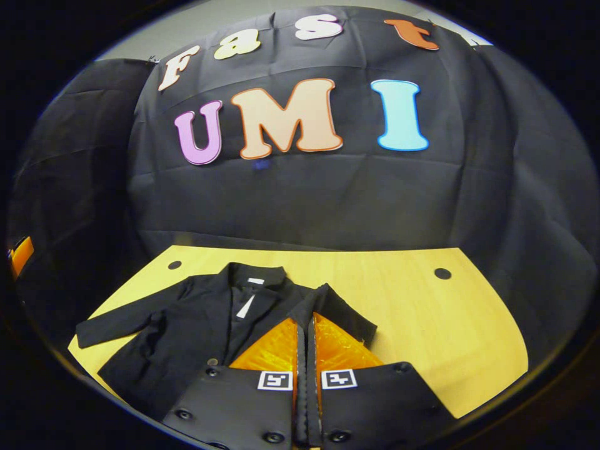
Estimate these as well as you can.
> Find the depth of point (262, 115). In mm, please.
545 mm
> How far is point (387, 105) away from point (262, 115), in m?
0.366 m
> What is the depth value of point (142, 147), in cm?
68.5 cm
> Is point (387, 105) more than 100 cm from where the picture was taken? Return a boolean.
false
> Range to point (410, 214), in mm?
535 mm
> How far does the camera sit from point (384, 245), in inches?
23.3 in
